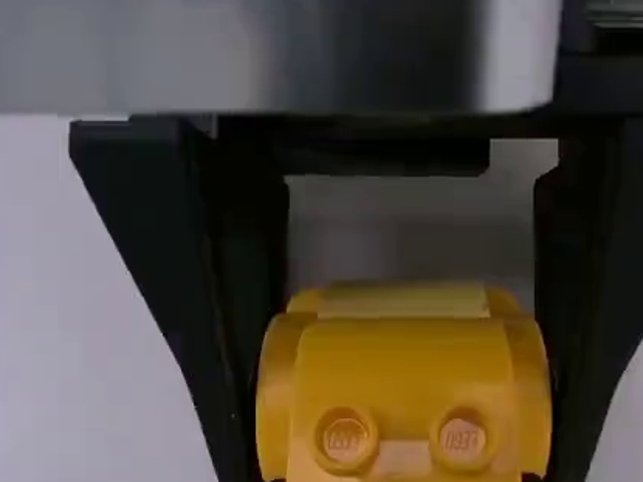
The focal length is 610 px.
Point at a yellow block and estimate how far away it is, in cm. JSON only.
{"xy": [402, 397], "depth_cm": 8.3}
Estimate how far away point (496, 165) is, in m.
0.166
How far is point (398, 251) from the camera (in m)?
0.156
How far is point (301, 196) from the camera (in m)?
0.163
